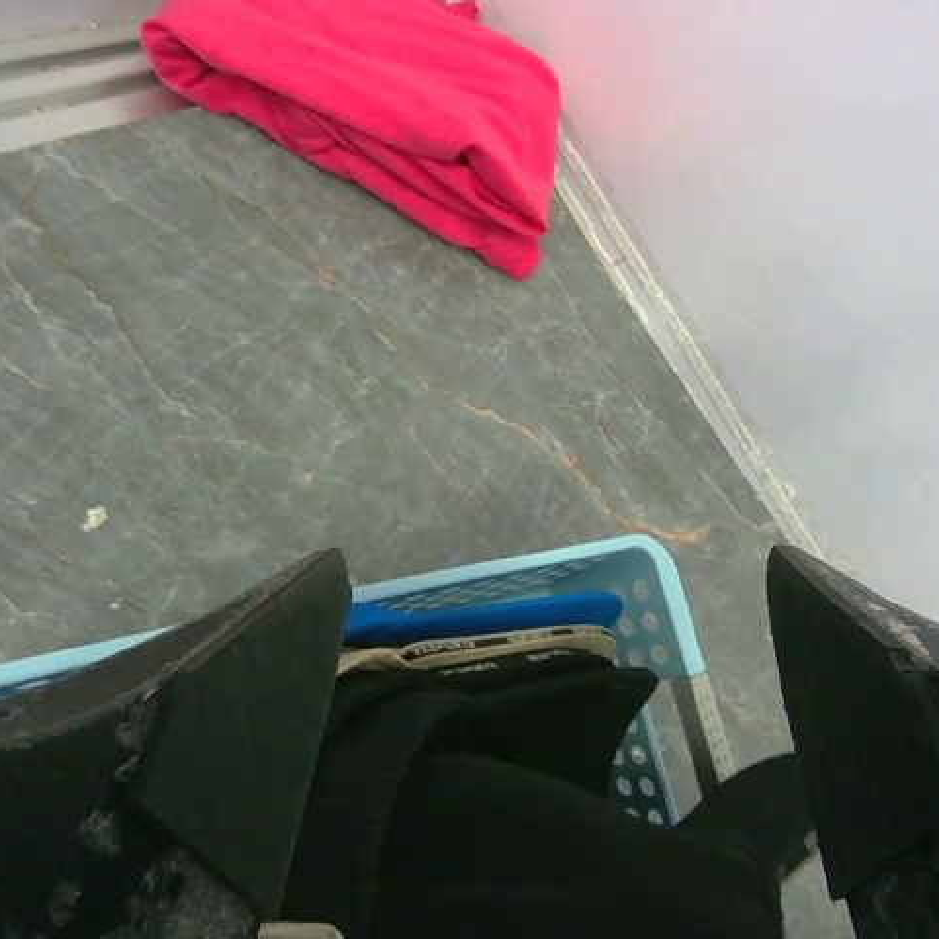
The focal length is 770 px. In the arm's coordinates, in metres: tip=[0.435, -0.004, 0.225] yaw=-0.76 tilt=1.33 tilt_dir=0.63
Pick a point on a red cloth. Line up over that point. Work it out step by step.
Red cloth: pixel (400, 96)
Going straight down, the gripper lands at: (364, 637)
Offset right in the image ≈ 0.013 m
Offset up in the image ≈ 0.272 m
Image right, in the arm's axes = (cos(yaw), sin(yaw)) = (cos(-0.76), sin(-0.76)) = (0.725, -0.689)
Image up, in the arm's axes = (-sin(yaw), cos(yaw)) = (0.689, 0.725)
Move = offset right × image right + offset up × image up = 0.013 × (0.725, -0.689) + 0.272 × (0.689, 0.725) = (0.197, 0.188) m
Target = tip + move = (0.435, -0.004) + (0.197, 0.188) = (0.632, 0.184) m
Distance to move = √(0.197² + 0.188²) = 0.272 m
Lined up before moving (within 0.02 m)? 0.272 ≥ 0.02, so no
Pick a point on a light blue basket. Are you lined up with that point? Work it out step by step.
Light blue basket: pixel (656, 630)
Going straight down, the gripper lands at: (364, 637)
Offset right in the image ≈ 0.148 m
Offset up in the image ≈ 0.022 m
Image right, in the arm's axes = (cos(yaw), sin(yaw)) = (cos(-0.76), sin(-0.76)) = (0.725, -0.689)
Image up, in the arm's axes = (-sin(yaw), cos(yaw)) = (0.689, 0.725)
Move = offset right × image right + offset up × image up = 0.148 × (0.725, -0.689) + 0.022 × (0.689, 0.725) = (0.122, -0.086) m
Target = tip + move = (0.435, -0.004) + (0.122, -0.086) = (0.557, -0.090) m
Distance to move = √(0.122² + (-0.086)²) = 0.149 m
Lined up (within 0.02 m)? 0.149 ≥ 0.02, so no
